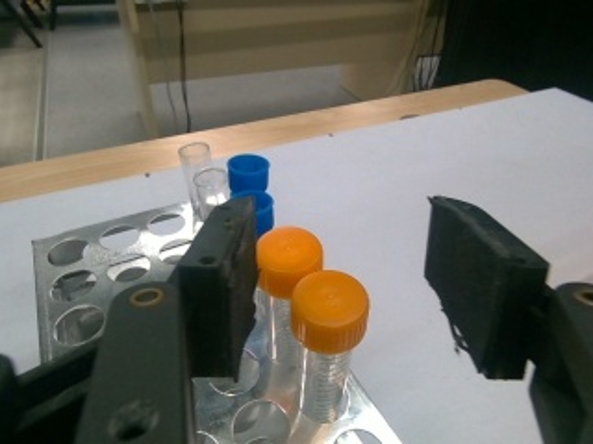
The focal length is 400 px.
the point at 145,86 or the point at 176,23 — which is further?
the point at 145,86

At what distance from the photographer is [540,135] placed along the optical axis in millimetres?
472

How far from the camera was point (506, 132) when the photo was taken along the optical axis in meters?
0.48

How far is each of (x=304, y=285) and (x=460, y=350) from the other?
0.568ft

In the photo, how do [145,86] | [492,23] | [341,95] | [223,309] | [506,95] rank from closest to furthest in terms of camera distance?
[223,309], [506,95], [492,23], [145,86], [341,95]

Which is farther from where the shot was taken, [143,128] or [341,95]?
[341,95]

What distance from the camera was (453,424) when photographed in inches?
8.14

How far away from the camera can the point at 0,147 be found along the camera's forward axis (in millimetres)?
1713

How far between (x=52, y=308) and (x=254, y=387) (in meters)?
0.09

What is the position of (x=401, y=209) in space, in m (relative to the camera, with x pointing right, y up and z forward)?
(0.091, 0.010, 0.349)

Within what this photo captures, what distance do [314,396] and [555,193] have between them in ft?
1.17

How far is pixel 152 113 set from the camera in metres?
1.54

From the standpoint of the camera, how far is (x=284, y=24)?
59.83 inches

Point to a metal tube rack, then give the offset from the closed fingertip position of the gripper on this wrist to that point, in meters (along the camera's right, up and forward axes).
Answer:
(84, 269), offset (-0.108, -0.015, 0.070)

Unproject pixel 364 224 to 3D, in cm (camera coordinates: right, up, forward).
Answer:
(5.6, -0.2, 33.1)

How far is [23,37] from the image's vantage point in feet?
9.71

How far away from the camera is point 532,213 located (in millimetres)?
353

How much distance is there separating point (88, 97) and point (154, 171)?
83.13 inches
